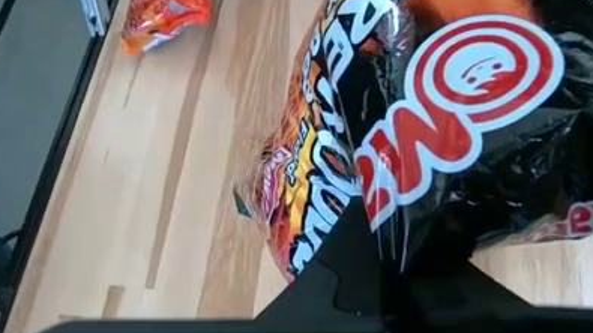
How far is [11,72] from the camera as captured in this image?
181.8cm

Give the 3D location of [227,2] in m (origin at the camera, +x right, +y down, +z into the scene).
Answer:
(-0.072, -0.171, 0.500)

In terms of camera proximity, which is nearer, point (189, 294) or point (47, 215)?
point (189, 294)

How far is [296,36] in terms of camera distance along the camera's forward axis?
449 mm

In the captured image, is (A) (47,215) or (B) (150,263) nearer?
(B) (150,263)

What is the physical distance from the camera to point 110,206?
450 millimetres

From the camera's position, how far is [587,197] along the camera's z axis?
6.7 cm

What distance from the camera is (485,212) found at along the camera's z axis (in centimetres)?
6.9

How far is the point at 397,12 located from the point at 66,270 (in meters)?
0.436

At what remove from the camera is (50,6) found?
0.599 metres

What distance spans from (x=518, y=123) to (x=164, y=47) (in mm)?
483

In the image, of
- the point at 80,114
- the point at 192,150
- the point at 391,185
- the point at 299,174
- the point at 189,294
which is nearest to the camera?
the point at 391,185

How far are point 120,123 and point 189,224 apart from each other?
5.63 inches

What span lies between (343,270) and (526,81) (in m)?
0.038

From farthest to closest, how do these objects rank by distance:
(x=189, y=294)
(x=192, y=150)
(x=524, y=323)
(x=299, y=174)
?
(x=192, y=150)
(x=189, y=294)
(x=299, y=174)
(x=524, y=323)

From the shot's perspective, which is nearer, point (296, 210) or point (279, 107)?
point (296, 210)

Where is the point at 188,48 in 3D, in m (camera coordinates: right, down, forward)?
(-0.109, -0.120, 0.492)

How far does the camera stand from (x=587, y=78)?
66mm

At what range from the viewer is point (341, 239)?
3.28 inches

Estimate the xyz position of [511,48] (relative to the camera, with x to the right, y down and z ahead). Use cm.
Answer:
(3.2, -1.7, 7.0)

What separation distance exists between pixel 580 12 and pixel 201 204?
0.371 metres

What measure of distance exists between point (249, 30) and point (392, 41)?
0.415 m

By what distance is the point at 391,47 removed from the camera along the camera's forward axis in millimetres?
80
